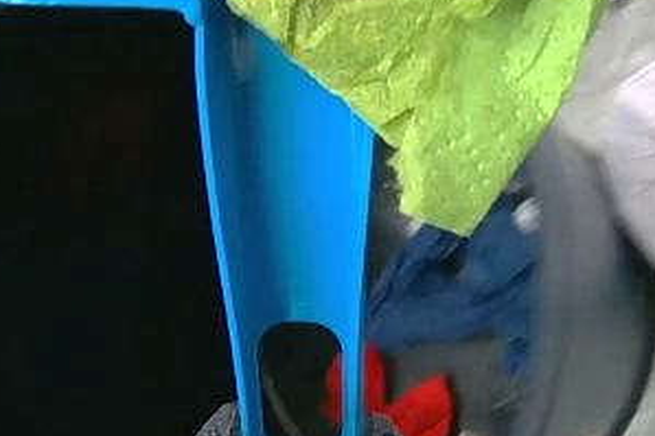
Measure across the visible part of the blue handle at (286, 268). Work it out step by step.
Actual size ≈ 1.9 cm
Edge pixels: (221, 275), (365, 261)
Size in the image = √((365 - 221)² + (275 - 261)²) = 145 px
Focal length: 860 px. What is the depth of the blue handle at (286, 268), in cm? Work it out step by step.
Depth = focal length × actual size / size in the image = 860 × 1.9 / 145 = 11.3 cm
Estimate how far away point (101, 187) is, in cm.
34.0
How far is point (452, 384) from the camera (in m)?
0.45
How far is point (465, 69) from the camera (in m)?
0.10
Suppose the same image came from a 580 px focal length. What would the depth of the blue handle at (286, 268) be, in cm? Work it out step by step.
Depth = focal length × actual size / size in the image = 580 × 1.9 / 145 = 7.6 cm
